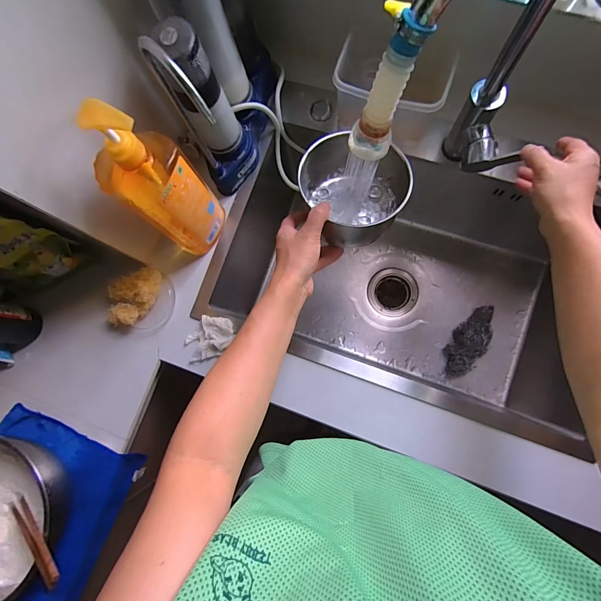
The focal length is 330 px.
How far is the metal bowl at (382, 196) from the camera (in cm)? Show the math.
Opposite edges: (296, 183), (413, 183)
Real size ≈ 15.7 cm
Apparent size = 413 - 296 = 117 px
Distance from the camera = focal length · real size / apparent size = 330 · 15.7 / 117 = 44.3 cm
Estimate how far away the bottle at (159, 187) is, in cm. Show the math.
Opposite edges: (76, 117), (223, 226)
Real size ≈ 24.1 cm
Apparent size = √((223 - 76)² + (226 - 117)²) = 183 px
Distance from the camera = focal length · real size / apparent size = 330 · 24.1 / 183 = 43.5 cm
